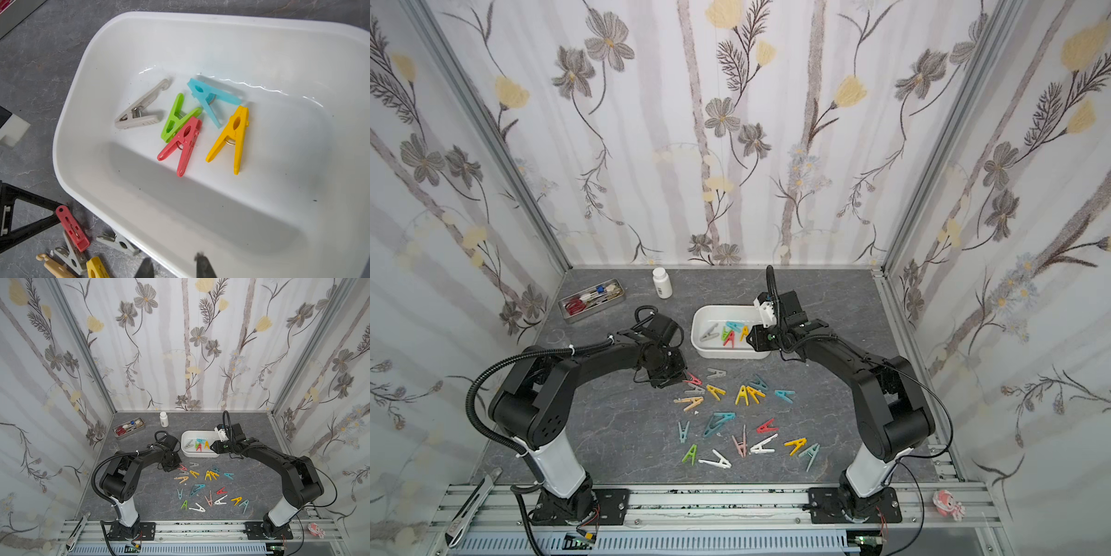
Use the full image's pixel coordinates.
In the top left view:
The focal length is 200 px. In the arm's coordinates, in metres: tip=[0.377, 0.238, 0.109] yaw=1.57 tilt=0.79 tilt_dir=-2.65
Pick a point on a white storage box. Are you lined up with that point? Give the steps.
White storage box: at (98, 46)
Spot straight below the gripper: (215, 242)
Offset right in the picture ≈ -0.095 m
Offset up in the picture ≈ 0.170 m
Picture right, in the arm's axes = (cos(yaw), sin(yaw)) = (cos(1.57), sin(1.57)) = (0.001, 1.000)
Picture up, in the arm's axes = (-sin(yaw), cos(yaw)) = (-1.000, 0.001)
Move = offset right × picture right + offset up × picture up = -0.095 × (0.001, 1.000) + 0.170 × (-1.000, 0.001) = (-0.170, -0.095) m
Goal = tip + move = (0.377, 0.238) + (-0.170, -0.095) = (0.207, 0.143) m
Distance to move = √((-0.170)² + (-0.095)²) = 0.195 m
Lined up (within 0.02 m)? 0.195 ≥ 0.02, so no
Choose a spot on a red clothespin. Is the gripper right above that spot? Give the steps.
Red clothespin: at (73, 229)
Spot straight below the gripper: (215, 242)
Offset right in the picture ≈ -0.171 m
Offset up in the picture ≈ 0.000 m
Picture right, in the arm's axes = (cos(yaw), sin(yaw)) = (cos(1.57), sin(1.57)) = (0.001, 1.000)
Picture up, in the arm's axes = (-sin(yaw), cos(yaw)) = (-1.000, 0.001)
Move = offset right × picture right + offset up × picture up = -0.171 × (0.001, 1.000) + 0.000 × (-1.000, 0.001) = (0.000, -0.171) m
Goal = tip + move = (0.377, 0.238) + (0.000, -0.171) = (0.377, 0.067) m
Distance to move = √(0.000² + (-0.171)²) = 0.171 m
Lined up (within 0.02 m)? 0.171 ≥ 0.02, so no
